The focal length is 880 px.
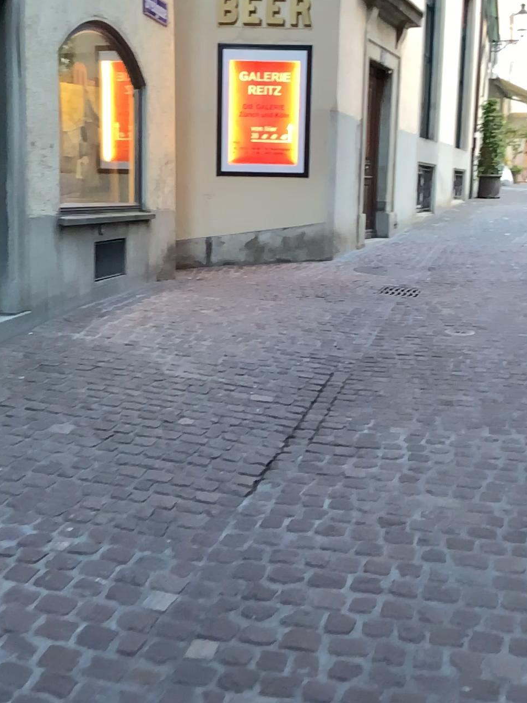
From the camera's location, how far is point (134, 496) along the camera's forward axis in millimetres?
3278

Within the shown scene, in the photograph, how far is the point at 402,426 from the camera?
4121 mm

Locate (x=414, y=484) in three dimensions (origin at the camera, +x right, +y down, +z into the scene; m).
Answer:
(0.59, 0.51, 3.45)

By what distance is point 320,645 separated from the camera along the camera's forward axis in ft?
7.78

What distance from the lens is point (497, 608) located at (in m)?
2.54

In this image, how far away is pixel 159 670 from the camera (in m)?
2.27

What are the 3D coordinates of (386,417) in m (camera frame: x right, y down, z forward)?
(0.59, 0.32, 4.24)

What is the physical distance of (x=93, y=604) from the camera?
2550 millimetres

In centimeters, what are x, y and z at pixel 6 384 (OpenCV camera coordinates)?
(-130, 17, 447)

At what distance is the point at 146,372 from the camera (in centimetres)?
484

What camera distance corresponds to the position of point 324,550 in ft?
9.57

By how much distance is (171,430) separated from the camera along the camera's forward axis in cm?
401
